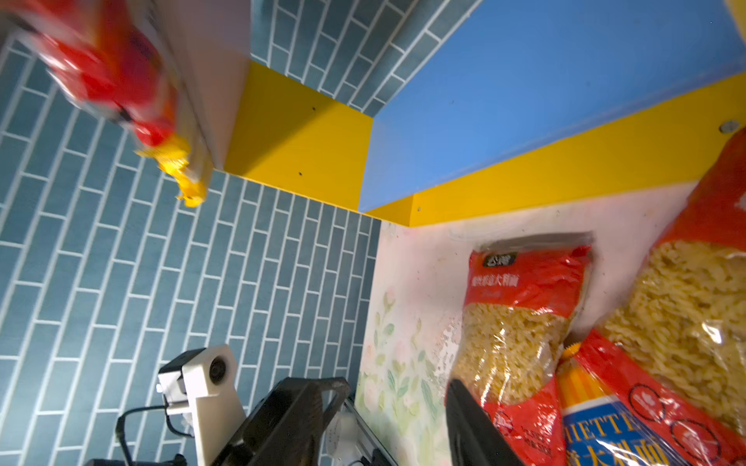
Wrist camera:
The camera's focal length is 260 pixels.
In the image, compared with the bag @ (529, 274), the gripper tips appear lower.
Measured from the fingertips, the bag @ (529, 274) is 25.8 cm away.
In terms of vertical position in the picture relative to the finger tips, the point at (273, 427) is further down.
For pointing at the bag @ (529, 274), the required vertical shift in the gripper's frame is down.
